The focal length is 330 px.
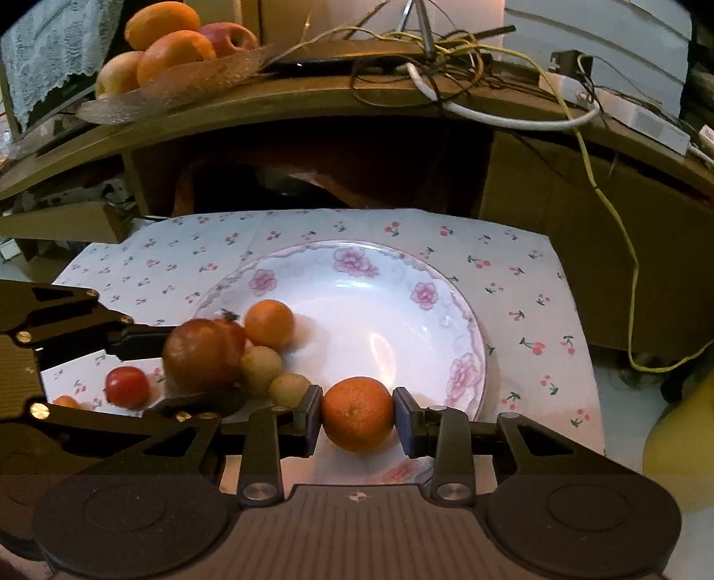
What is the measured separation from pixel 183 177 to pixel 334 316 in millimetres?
296

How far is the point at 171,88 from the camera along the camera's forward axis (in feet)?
0.683

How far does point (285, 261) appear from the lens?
22.5cm

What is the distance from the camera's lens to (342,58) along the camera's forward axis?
28.0 centimetres

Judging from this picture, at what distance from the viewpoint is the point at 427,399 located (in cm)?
16.7

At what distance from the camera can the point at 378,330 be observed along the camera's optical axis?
0.204 metres

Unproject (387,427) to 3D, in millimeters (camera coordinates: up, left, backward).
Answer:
(-46, -11, -129)

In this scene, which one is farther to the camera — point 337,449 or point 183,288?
point 183,288

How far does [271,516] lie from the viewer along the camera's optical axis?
46 millimetres

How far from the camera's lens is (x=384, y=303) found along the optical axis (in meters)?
0.214

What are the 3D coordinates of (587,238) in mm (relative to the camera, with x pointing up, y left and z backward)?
(72, -218, -258)

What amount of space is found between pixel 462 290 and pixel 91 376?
303 millimetres

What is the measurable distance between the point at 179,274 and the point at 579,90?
47.4 centimetres

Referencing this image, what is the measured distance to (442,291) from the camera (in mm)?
193

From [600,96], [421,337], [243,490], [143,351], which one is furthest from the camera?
[600,96]

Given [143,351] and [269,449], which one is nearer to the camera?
[269,449]

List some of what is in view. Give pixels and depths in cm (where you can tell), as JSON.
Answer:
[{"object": "white flowered plate", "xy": [384, 312], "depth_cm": 21.1}, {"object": "small red fruit", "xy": [127, 386], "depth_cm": 17.5}, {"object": "cherry-print cloth", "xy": [527, 304], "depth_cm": 22.0}, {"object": "apple", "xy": [179, 49]}]

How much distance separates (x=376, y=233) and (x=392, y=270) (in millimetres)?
70
